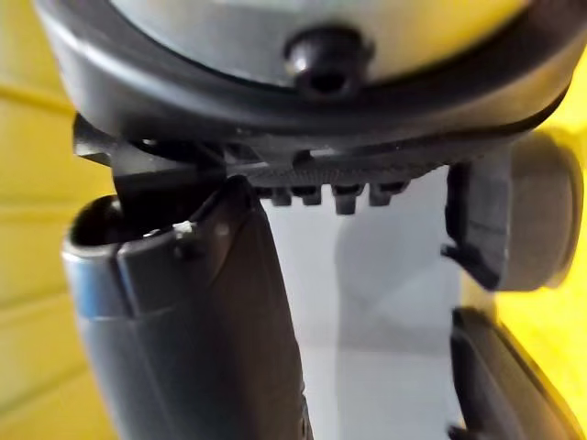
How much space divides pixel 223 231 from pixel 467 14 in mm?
64

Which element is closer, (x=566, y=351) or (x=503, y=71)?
(x=503, y=71)

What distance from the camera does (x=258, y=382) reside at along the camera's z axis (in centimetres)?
7.6

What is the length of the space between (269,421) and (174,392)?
0.103ft

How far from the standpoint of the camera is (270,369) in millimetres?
81

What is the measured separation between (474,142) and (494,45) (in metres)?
0.02

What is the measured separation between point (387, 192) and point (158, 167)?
7.4cm

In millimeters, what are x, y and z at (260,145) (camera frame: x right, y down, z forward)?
(-9, -18, 63)

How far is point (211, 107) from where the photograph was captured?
0.176ft

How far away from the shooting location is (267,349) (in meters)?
0.08

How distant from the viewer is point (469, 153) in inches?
2.70

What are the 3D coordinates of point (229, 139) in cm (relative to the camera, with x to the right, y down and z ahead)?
(-1.5, -1.9, 6.1)

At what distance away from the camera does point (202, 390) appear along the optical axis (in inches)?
2.57

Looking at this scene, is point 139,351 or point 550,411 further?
point 550,411

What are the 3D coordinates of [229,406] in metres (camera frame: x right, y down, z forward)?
(-0.017, 0.045, 0.068)

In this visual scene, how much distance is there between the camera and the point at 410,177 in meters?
0.09

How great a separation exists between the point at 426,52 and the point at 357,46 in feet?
0.04

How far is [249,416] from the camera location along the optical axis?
74 mm

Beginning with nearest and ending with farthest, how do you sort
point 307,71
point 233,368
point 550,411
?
point 307,71, point 233,368, point 550,411

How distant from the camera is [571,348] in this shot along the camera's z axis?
154 mm

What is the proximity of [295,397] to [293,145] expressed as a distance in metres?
0.08

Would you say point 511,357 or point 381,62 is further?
point 511,357

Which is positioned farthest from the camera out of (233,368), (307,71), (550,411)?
(550,411)
